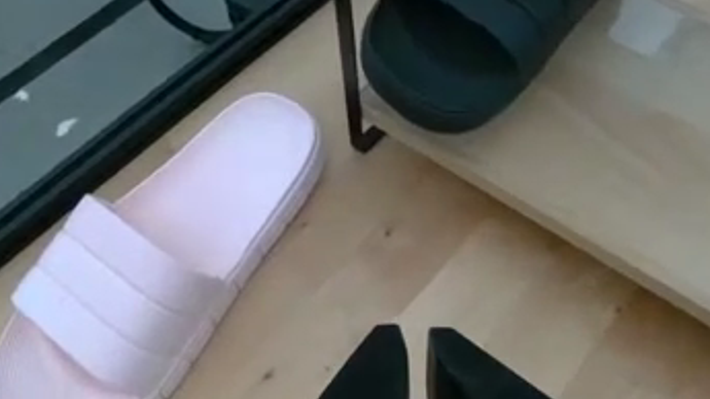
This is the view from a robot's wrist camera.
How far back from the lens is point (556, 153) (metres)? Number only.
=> 0.377
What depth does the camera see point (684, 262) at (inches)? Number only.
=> 13.2
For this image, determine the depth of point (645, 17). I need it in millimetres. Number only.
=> 432
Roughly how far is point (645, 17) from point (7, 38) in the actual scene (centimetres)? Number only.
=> 178.4
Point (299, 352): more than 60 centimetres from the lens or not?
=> no
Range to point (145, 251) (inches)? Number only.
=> 13.0
